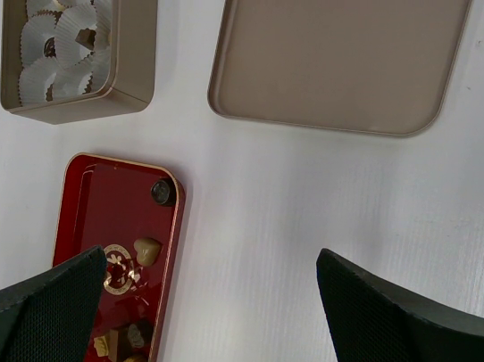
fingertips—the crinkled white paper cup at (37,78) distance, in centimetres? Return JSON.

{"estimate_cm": 38.7}

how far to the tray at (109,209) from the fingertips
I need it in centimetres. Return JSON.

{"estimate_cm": 26.9}

